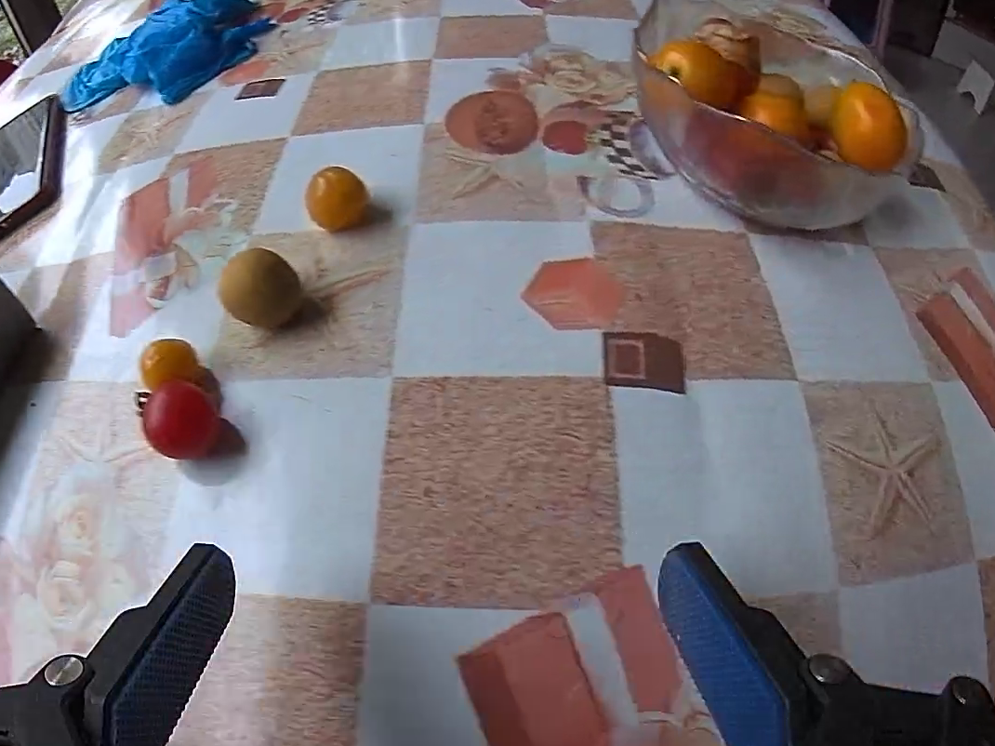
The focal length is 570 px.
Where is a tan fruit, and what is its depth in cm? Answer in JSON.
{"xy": [261, 288], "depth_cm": 16.8}
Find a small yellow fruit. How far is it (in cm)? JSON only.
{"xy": [168, 363], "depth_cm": 15.9}
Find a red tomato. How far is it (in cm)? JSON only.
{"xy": [182, 419], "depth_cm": 14.8}
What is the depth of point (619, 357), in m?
0.165
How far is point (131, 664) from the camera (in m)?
0.070
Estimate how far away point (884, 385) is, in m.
0.151
